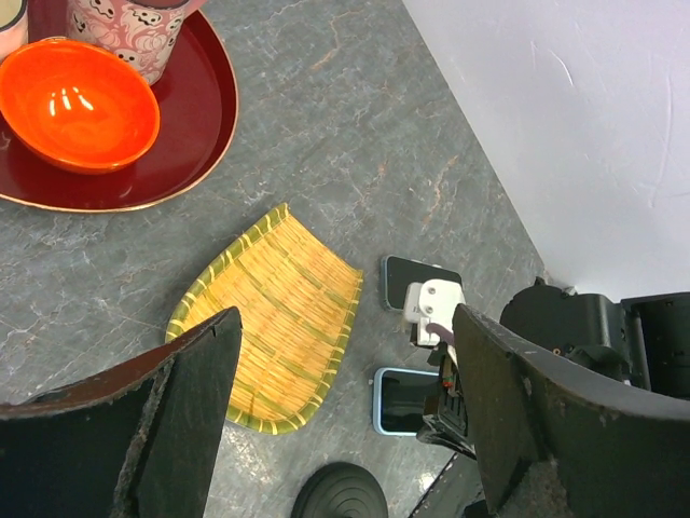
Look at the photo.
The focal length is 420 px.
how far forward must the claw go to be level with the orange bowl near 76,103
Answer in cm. Counting only the direction the gripper points, the orange bowl near 76,103 is ahead of the jaw tips by 24.9cm.
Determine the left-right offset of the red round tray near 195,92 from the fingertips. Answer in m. Measured sideways from the fingers, the position of the red round tray near 195,92 is 0.167m to the left.
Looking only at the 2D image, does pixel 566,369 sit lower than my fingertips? Yes.
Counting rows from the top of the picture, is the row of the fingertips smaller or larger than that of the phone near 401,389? The row number is smaller for the fingertips.
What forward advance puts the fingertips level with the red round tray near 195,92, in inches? In the gripper's forward direction, the gap from the tips to the red round tray near 195,92 measures 13.9in.
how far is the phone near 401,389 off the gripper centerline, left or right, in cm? The sideways correction needed to align the end effector with the phone near 401,389 is 6.3cm to the right.
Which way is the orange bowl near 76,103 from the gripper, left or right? In this image, the orange bowl near 76,103 sits on the gripper's left.
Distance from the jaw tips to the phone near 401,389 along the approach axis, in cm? In the pointing direction, the distance still to close between the jaws and the phone near 401,389 is 12.4cm.
